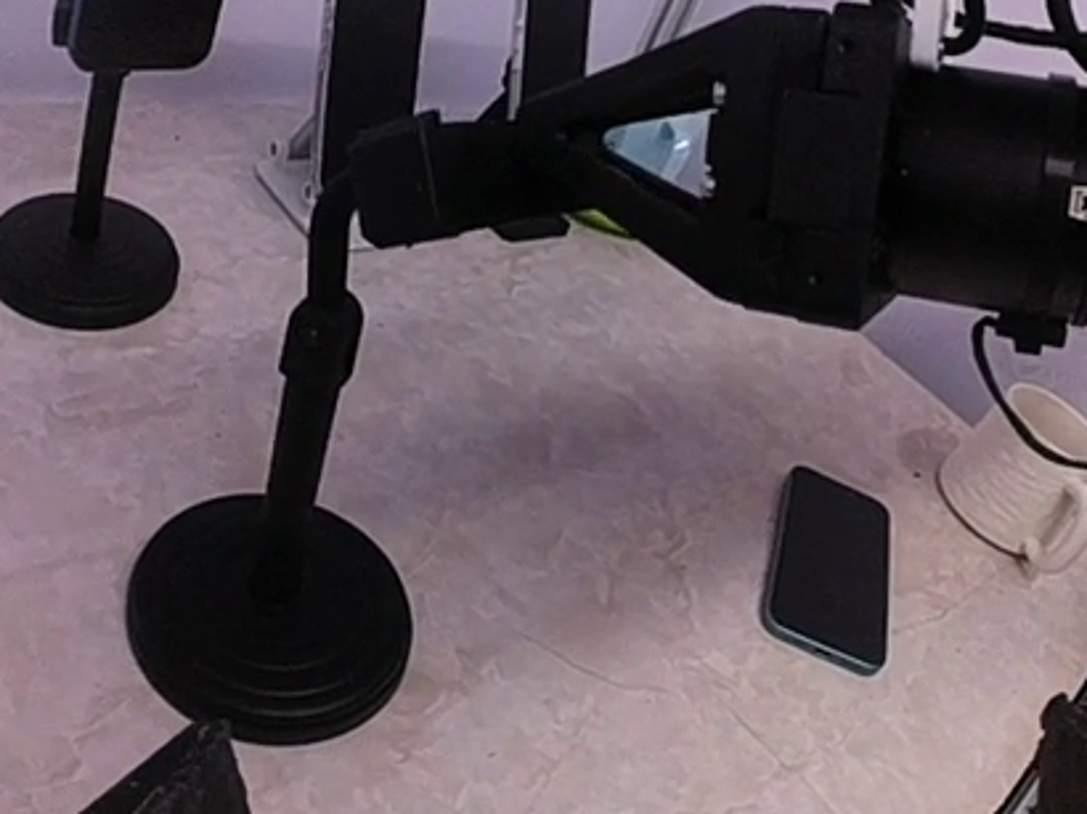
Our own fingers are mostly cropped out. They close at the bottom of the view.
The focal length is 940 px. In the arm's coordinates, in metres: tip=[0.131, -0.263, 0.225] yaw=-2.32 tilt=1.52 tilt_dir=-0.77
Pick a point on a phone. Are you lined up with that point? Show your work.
Phone: at (825, 592)
Where the gripper would land, going straight down: below the picture
Error right in the picture ≈ 0.206 m
Error up in the picture ≈ 0.290 m
Picture right, in the arm's axes = (cos(yaw), sin(yaw)) = (cos(-2.32), sin(-2.32)) = (-0.681, -0.732)
Picture up, in the arm's axes = (-sin(yaw), cos(yaw)) = (0.732, -0.681)
Move = error right × picture right + error up × picture up = 0.206 × (-0.681, -0.732) + 0.290 × (0.732, -0.681) = (0.072, -0.348) m
New position = tip + move = (0.131, -0.263) + (0.072, -0.348) = (0.203, -0.611) m
Length of the move = √(0.072² + (-0.348)²) = 0.355 m
Lined up (within 0.02 m)? 0.355 ≥ 0.02, so no
